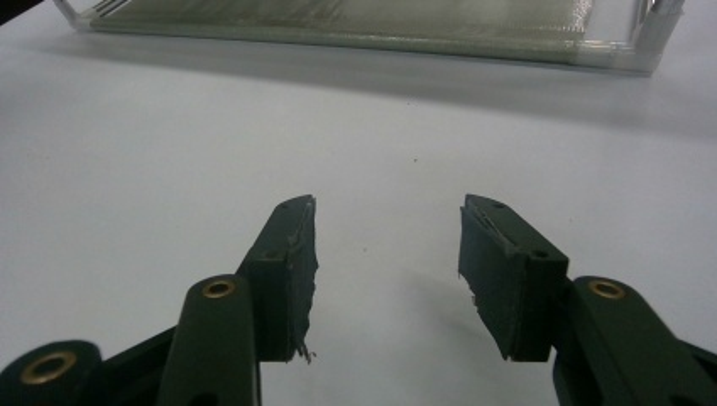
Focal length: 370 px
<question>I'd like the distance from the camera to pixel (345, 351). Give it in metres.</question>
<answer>0.126 metres.</answer>
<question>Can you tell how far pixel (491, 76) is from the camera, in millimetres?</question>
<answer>Roughly 194 millimetres.</answer>
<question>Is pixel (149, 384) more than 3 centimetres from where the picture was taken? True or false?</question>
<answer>true</answer>
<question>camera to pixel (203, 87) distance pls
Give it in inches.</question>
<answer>Approximately 9.9 inches.</answer>
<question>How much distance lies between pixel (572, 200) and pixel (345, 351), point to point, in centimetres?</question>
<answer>I get 10.3 centimetres.</answer>
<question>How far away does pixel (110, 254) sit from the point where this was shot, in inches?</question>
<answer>Approximately 6.9 inches.</answer>
